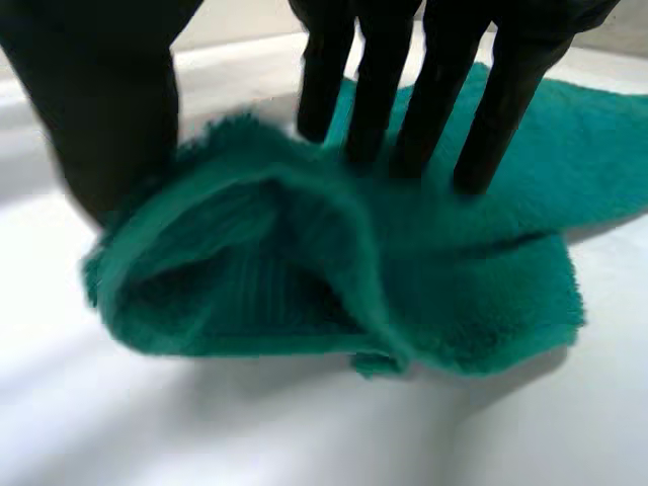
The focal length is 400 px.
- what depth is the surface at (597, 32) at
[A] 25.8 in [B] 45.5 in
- [A]
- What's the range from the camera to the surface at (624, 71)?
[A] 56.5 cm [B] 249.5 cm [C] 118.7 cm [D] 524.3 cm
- [A]
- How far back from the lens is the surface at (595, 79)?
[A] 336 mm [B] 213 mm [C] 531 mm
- [C]
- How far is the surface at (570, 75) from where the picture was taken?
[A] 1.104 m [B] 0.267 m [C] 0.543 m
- [C]
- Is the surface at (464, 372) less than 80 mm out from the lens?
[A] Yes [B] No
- [B]
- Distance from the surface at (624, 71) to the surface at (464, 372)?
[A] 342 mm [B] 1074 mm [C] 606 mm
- [C]
